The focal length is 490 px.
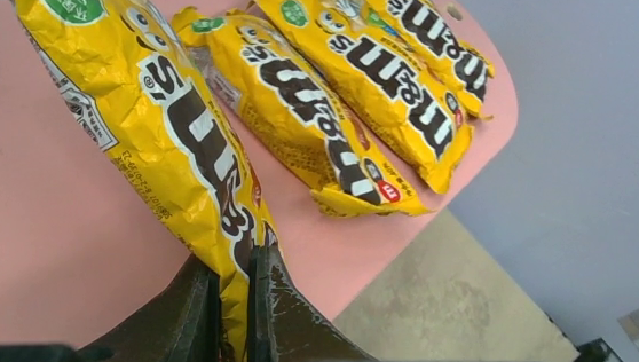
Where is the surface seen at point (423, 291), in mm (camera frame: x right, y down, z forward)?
(141, 153, 706)

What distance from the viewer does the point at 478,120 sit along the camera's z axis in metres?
0.299

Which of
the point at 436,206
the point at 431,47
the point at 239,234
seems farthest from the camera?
the point at 431,47

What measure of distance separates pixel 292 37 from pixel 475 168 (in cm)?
12.4

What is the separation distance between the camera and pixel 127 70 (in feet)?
0.311

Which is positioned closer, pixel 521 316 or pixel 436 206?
pixel 436 206

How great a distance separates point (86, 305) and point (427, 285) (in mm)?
625

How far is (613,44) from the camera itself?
63.6cm

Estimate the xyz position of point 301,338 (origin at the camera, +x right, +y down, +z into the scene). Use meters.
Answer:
(-0.003, 0.025, 0.078)

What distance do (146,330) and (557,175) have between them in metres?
0.762

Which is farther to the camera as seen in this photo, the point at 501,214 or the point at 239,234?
the point at 501,214

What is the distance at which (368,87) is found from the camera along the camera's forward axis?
0.231 metres

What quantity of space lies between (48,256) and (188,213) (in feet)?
0.212

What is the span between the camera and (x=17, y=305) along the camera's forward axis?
0.432 feet

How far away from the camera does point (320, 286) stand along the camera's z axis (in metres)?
0.186

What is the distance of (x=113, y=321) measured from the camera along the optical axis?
0.143 meters

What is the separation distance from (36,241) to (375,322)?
54.3cm

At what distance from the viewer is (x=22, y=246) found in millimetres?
139

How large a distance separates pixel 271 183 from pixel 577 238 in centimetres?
70.7

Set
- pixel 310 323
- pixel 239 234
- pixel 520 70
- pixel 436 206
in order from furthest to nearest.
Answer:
pixel 520 70 > pixel 436 206 > pixel 239 234 > pixel 310 323

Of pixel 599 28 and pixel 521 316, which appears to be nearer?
pixel 599 28

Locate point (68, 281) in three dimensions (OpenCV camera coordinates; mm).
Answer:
(-76, 30, 141)

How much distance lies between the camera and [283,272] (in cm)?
12.1
